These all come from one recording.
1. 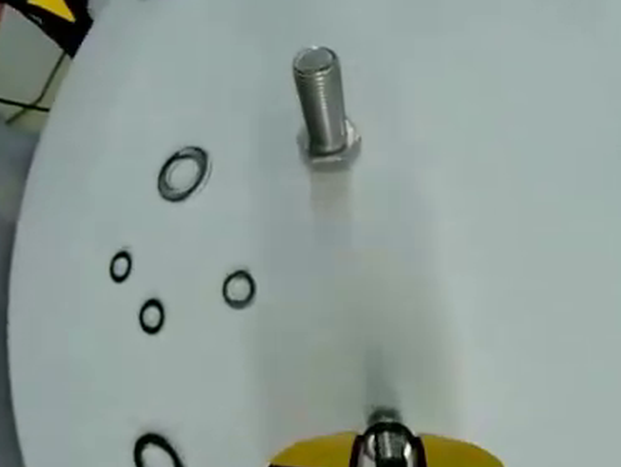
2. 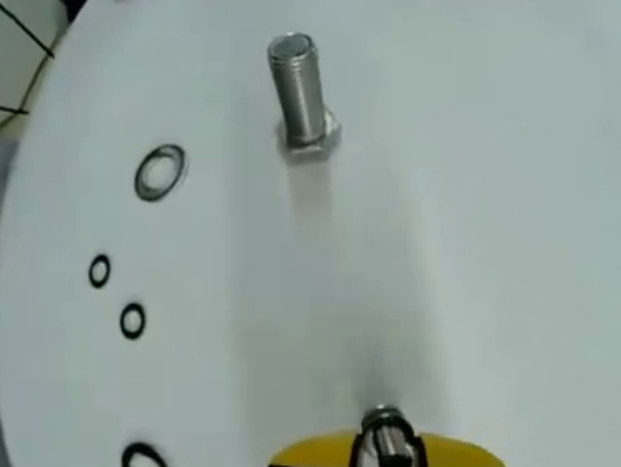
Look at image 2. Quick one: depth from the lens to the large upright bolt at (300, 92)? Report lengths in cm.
13.9
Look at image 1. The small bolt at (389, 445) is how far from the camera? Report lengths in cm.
10.3
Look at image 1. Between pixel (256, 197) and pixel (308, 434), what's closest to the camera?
pixel (308, 434)
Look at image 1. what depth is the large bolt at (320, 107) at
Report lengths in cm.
14.7
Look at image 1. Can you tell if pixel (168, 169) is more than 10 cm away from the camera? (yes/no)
Yes
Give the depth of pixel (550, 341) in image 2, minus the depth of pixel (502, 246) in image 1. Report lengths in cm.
-2.4
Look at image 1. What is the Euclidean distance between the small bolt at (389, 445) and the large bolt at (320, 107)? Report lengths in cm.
13.6
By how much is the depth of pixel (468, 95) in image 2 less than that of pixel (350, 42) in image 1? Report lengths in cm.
3.5
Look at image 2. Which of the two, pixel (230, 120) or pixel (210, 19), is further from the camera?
pixel (210, 19)
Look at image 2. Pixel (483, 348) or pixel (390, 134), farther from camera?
pixel (390, 134)
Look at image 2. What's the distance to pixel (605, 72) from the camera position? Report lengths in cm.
18.7
